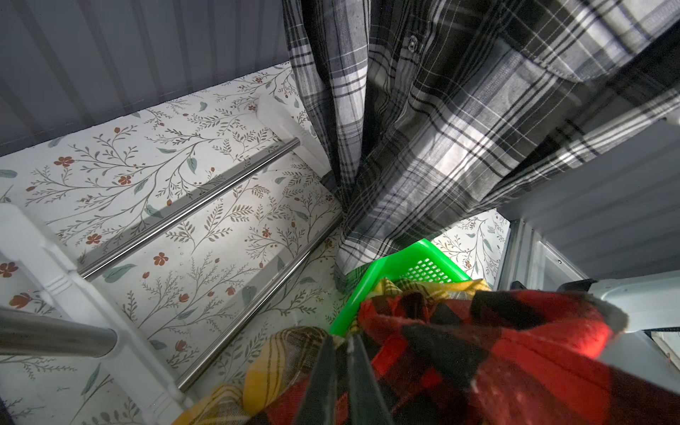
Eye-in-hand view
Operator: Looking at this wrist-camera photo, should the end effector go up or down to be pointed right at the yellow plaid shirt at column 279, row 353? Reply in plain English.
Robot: Camera frame says down.
